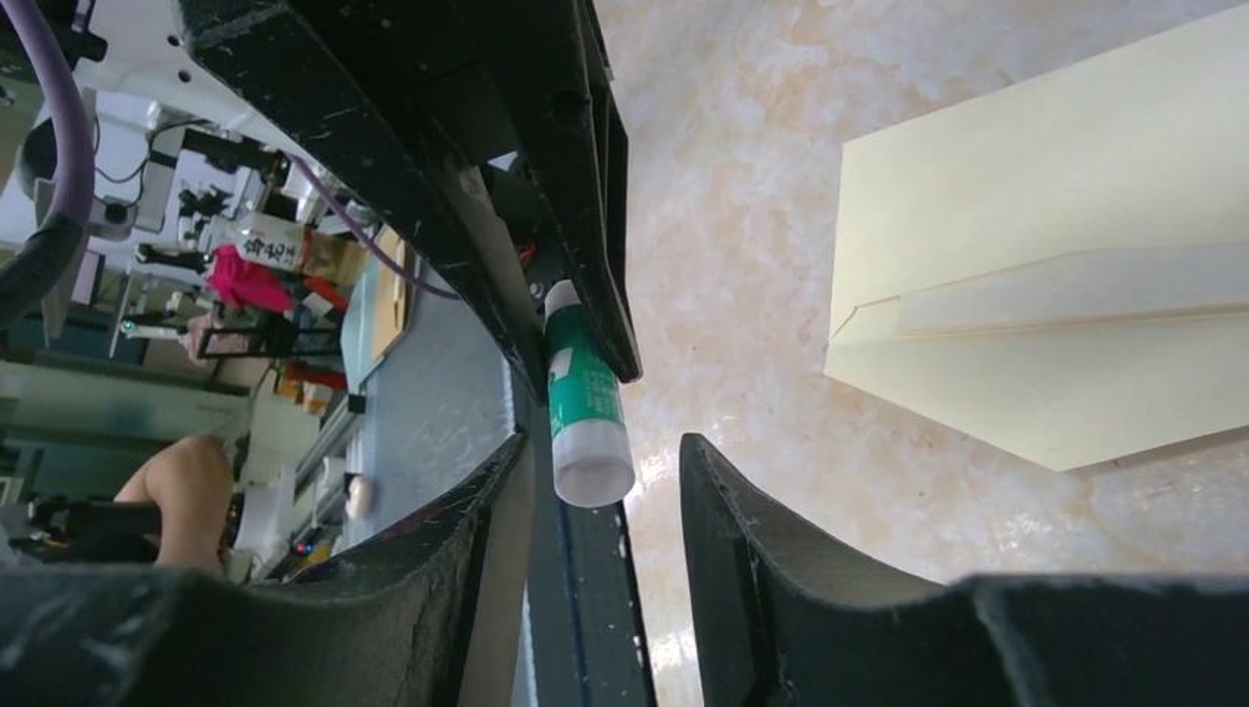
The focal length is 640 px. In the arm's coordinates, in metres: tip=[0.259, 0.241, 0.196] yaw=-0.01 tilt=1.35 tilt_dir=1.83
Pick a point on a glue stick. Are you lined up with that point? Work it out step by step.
Glue stick: at (591, 455)
Where the gripper would land if it went straight down: (607, 445)
Offset right in the picture ≈ -0.002 m
Offset up in the picture ≈ -0.003 m
Picture right, in the arm's axes = (cos(yaw), sin(yaw)) = (cos(-0.01), sin(-0.01)) = (1.000, -0.010)
Picture up, in the arm's axes = (-sin(yaw), cos(yaw)) = (0.010, 1.000)
Move = offset right × picture right + offset up × picture up = -0.002 × (1.000, -0.010) + (-0.003) × (0.010, 1.000) = (-0.002, -0.003) m
New position = tip + move = (0.259, 0.241) + (-0.002, -0.003) = (0.257, 0.238) m
Distance to move = √((-0.002)² + (-0.003)²) = 0.004 m
Lined up (within 0.02 m)? 0.004 < 0.02, so yes
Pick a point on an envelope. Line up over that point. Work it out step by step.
Envelope: at (1039, 308)
Where the gripper would land if it went straight down: (607, 445)
Offset right in the picture ≈ 0.048 m
Offset up in the picture ≈ 0.072 m
Picture right, in the arm's axes = (cos(yaw), sin(yaw)) = (cos(-0.01), sin(-0.01)) = (1.000, -0.010)
Picture up, in the arm's axes = (-sin(yaw), cos(yaw)) = (0.010, 1.000)
Move = offset right × picture right + offset up × picture up = 0.048 × (1.000, -0.010) + 0.072 × (0.010, 1.000) = (0.049, 0.072) m
New position = tip + move = (0.259, 0.241) + (0.049, 0.072) = (0.308, 0.313) m
Distance to move = √(0.049² + 0.072²) = 0.087 m
Lined up to begin with (within 0.02 m)? 0.087 ≥ 0.02, so no
